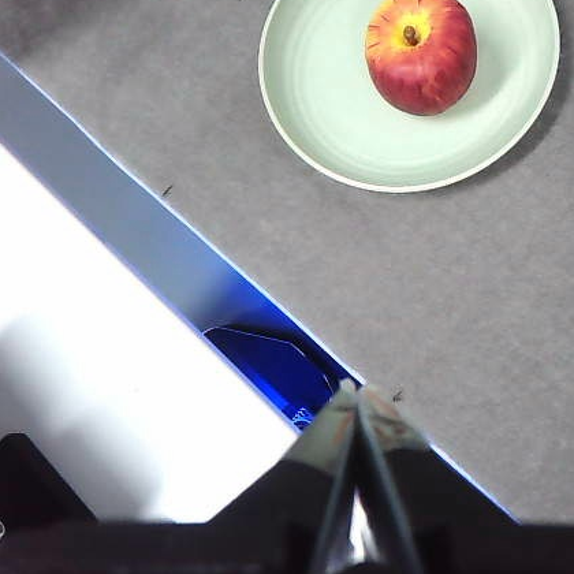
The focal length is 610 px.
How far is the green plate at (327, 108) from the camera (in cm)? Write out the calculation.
Real size ≈ 20.0 cm
Edge pixels: (260, 74), (555, 74)
Size in pixels = 555 - 260 = 295 px
Distance = focal length · real size / size in pixels = 610 · 20.0 / 295 = 41.4 cm
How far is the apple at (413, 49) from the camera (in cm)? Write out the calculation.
Real size ≈ 6.7 cm
Edge pixels: (365, 49), (476, 49)
Size in pixels = 476 - 365 = 111 px
Distance = focal length · real size / size in pixels = 610 · 6.7 / 111 = 36.8 cm
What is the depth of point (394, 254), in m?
0.409
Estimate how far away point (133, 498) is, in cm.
39.3
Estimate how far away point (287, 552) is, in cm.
6.1
